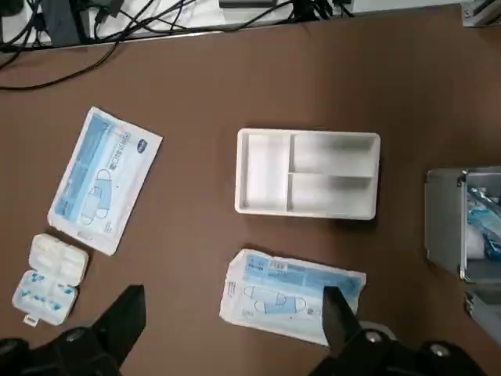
<question>Tell me the sideways distance I'd have to cover to line up with the flat blue-white pack near column 291, row 287. Answer in inches. Round it.</question>
<answer>3 inches right</answer>
